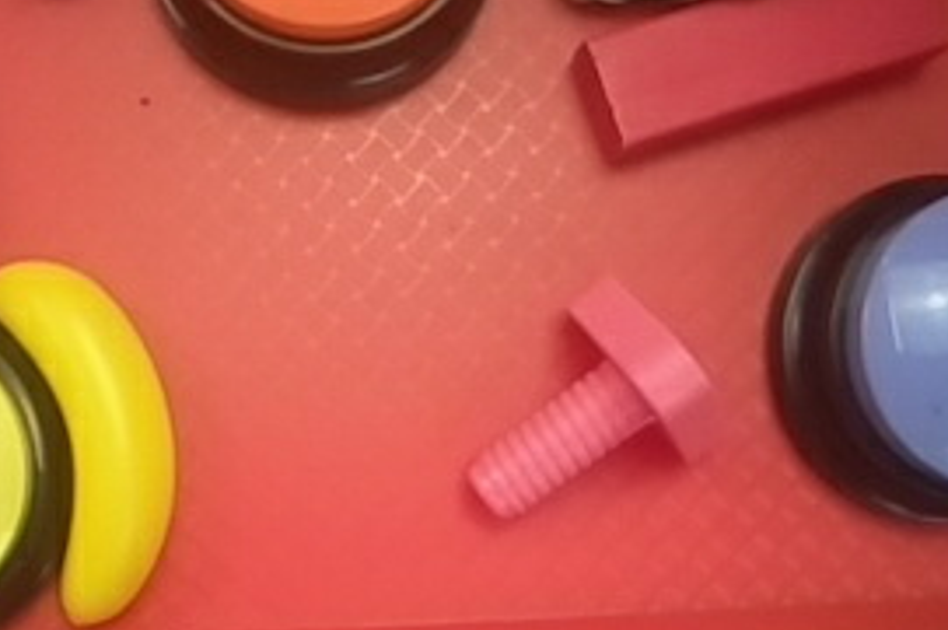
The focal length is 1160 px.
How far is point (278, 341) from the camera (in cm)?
29.0
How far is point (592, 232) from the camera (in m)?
0.29
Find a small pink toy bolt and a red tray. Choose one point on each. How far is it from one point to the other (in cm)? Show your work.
Small pink toy bolt: pixel (648, 379), depth ≈ 25.3 cm
Red tray: pixel (351, 288), depth ≈ 29.1 cm
Gap in the image plane ≈ 6.9 cm
Depth gap = 29.1 - 25.3 = 3.8 cm
Total distance = √(gap in the image plane² + depth gap²) = √(6.9² + 3.8²) = 7.9 cm
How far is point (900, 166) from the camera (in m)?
0.29
